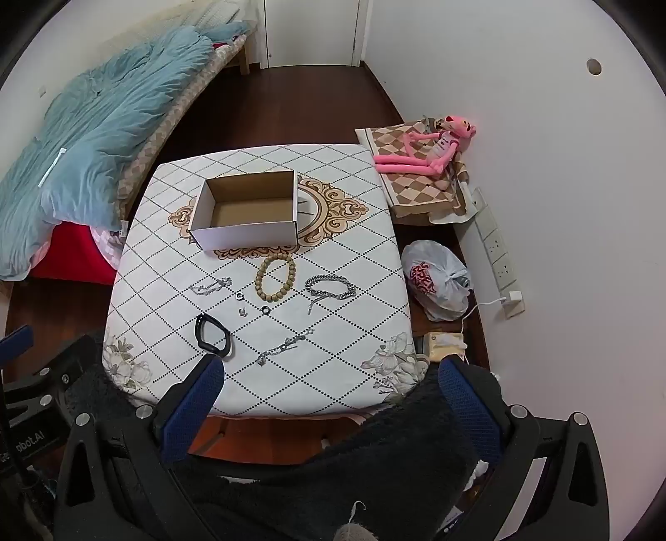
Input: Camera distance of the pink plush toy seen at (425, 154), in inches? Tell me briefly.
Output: The pink plush toy seen at (425, 154) is at a depth of 34.9 inches.
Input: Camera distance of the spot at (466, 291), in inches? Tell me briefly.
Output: The spot at (466, 291) is at a depth of 29.2 inches.
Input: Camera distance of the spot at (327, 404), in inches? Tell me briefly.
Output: The spot at (327, 404) is at a depth of 13.4 inches.
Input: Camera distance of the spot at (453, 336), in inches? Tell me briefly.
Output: The spot at (453, 336) is at a depth of 29.0 inches.
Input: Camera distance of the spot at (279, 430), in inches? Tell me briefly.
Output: The spot at (279, 430) is at a depth of 26.9 inches.
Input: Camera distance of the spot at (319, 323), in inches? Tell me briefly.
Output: The spot at (319, 323) is at a depth of 15.2 inches.
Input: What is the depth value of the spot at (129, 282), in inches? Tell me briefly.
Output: From where the picture was taken, the spot at (129, 282) is about 15.3 inches away.
